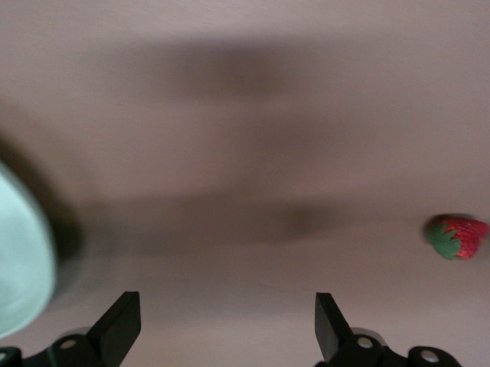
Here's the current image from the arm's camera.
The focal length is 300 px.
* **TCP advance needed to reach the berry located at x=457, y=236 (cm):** 5
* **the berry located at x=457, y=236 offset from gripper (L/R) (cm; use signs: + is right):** +17
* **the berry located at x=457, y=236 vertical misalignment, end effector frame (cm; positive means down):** -2
